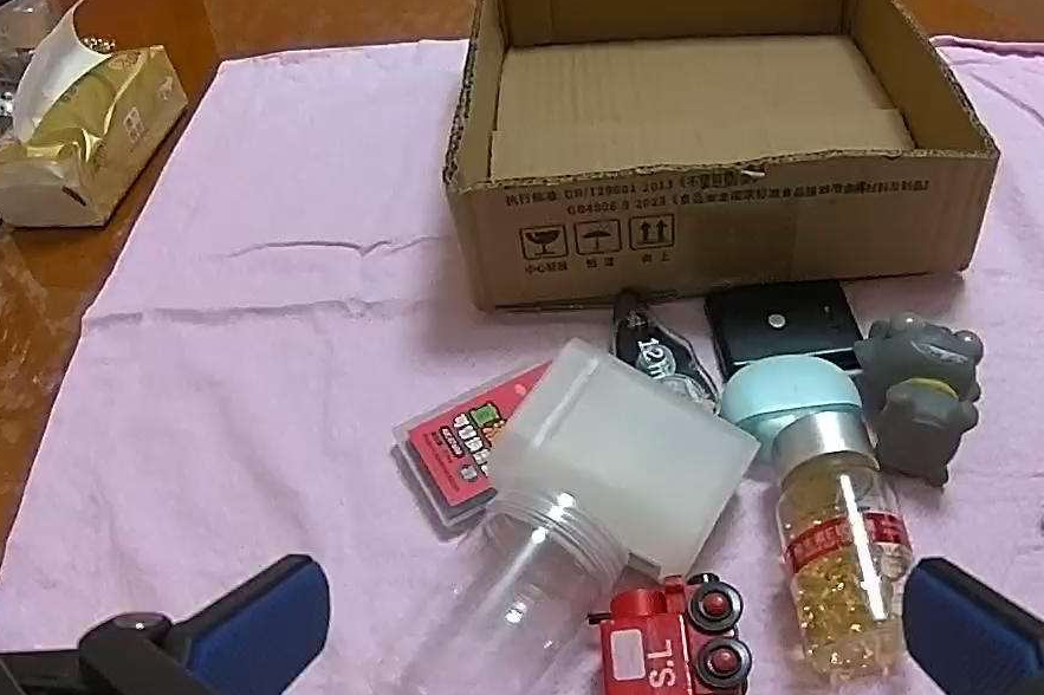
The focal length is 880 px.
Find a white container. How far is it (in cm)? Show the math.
Position in the image: (643, 460)
Edge pixels: (521, 405), (717, 517)
Apparent span = sqrt((717 - 521)^2 + (517 - 405)^2) = 226 px
True span ≈ 8.1 cm
Depth = focal length * true span / apparent span = 880 * 8.1 / 226 = 31.5 cm
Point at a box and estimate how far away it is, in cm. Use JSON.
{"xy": [663, 124], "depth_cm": 50.1}
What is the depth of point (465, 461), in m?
0.354
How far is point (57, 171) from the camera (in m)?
0.452
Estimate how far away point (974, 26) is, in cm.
61.4
